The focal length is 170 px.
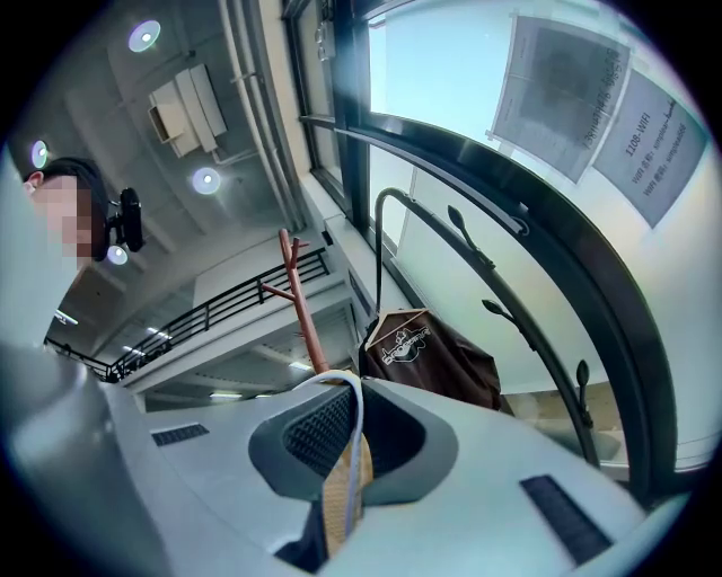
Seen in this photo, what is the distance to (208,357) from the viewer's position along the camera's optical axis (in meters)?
2.146

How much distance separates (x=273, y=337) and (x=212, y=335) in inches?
43.33

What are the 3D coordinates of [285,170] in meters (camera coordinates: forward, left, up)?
(2.644, 1.403, 2.334)

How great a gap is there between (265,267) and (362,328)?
2350 millimetres

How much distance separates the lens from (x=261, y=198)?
139.61 inches

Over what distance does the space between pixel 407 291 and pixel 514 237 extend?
94.2 cm

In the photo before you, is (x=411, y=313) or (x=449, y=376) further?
(x=411, y=313)

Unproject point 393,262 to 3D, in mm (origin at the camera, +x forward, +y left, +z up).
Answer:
(1462, -286, 283)

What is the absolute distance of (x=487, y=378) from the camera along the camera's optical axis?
0.699m

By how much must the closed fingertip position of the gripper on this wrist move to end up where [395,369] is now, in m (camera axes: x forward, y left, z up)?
(0.685, -0.179, -0.316)

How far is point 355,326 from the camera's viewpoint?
3870 millimetres

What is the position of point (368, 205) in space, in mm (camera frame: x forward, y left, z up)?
(1536, -76, 860)

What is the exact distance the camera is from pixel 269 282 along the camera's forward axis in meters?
3.017

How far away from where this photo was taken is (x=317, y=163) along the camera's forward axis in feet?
8.593

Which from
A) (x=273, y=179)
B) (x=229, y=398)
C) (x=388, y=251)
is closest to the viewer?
(x=388, y=251)

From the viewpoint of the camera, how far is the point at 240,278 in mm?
3155

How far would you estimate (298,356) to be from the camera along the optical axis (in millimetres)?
4140

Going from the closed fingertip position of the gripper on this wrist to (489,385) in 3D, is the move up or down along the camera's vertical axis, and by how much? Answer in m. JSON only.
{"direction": "down", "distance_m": 0.406}

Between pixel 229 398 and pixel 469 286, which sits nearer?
pixel 469 286

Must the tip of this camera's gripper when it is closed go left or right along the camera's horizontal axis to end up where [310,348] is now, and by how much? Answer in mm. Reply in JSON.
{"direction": "left", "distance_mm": 111}

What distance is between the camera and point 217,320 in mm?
2676

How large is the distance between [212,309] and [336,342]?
3.247m

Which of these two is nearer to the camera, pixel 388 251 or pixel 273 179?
pixel 388 251

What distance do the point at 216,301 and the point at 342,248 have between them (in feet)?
10.186

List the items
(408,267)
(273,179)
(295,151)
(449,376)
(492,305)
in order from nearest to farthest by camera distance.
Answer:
(492,305) → (449,376) → (408,267) → (295,151) → (273,179)

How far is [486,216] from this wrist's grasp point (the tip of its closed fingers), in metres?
0.768

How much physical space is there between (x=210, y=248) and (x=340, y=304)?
155.99 inches
